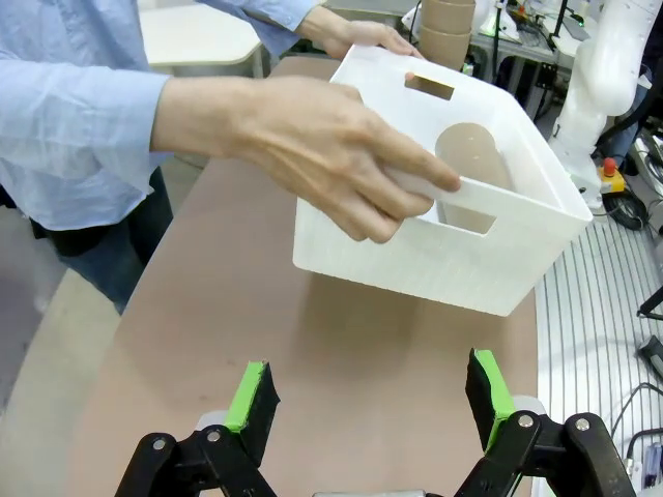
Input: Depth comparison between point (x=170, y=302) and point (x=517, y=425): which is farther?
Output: point (x=170, y=302)
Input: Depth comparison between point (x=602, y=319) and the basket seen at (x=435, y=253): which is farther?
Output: point (x=602, y=319)
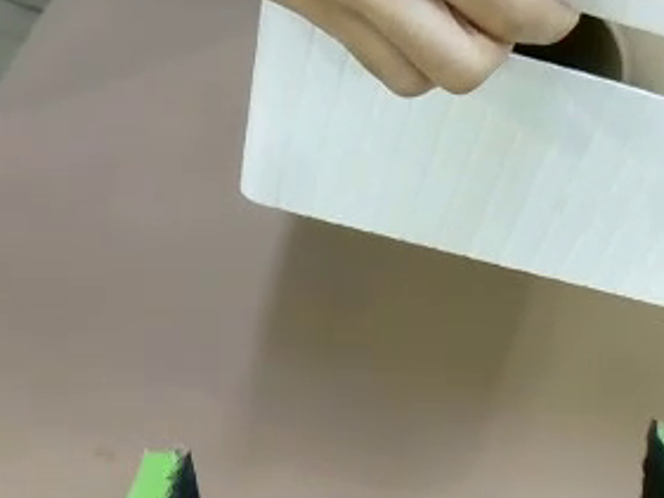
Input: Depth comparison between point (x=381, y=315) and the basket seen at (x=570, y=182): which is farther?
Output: point (x=381, y=315)
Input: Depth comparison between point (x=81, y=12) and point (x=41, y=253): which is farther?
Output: point (x=81, y=12)
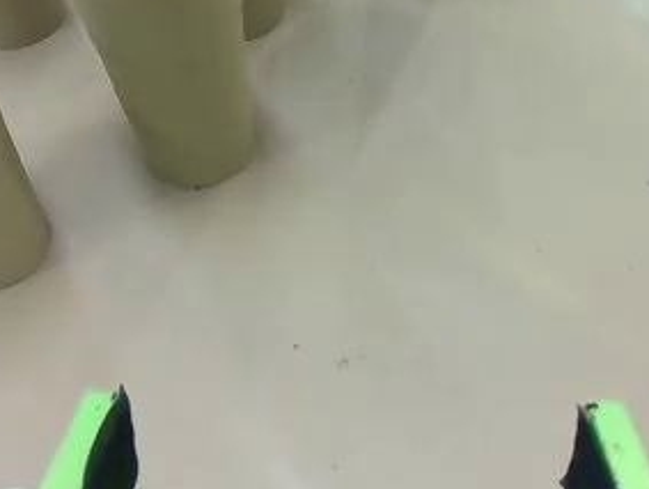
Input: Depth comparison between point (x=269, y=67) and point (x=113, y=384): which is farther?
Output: point (x=269, y=67)
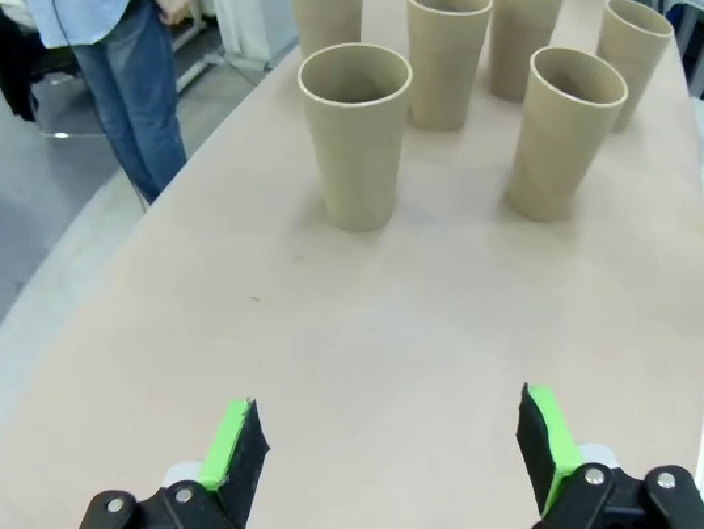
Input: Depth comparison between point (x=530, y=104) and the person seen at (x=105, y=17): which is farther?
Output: the person seen at (x=105, y=17)
